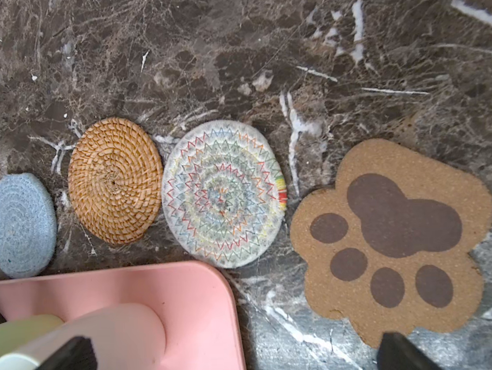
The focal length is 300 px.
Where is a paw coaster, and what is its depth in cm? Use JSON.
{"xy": [385, 234], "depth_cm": 19.5}
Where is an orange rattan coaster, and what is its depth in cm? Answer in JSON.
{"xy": [115, 173], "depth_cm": 26.9}
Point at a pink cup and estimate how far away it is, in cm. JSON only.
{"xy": [123, 328], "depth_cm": 22.4}
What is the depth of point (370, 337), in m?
0.201
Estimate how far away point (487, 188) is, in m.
0.174
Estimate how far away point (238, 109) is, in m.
0.232
